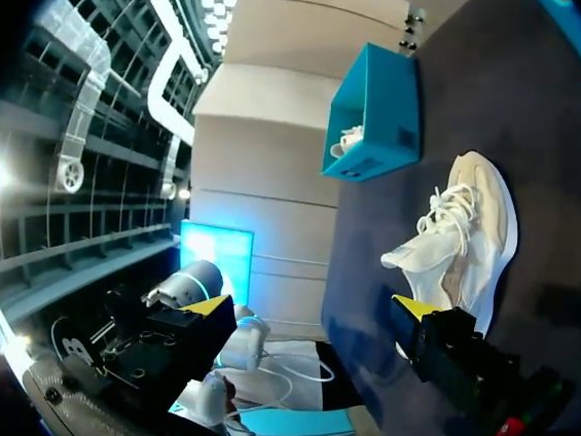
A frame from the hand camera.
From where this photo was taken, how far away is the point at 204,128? 5.4 feet
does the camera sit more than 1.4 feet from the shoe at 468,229 no
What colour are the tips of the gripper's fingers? Yellow and black
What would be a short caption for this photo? Robot gripper reaching for a pale sneaker
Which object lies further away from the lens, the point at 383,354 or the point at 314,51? the point at 314,51
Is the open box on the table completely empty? No, there is something white inside it.
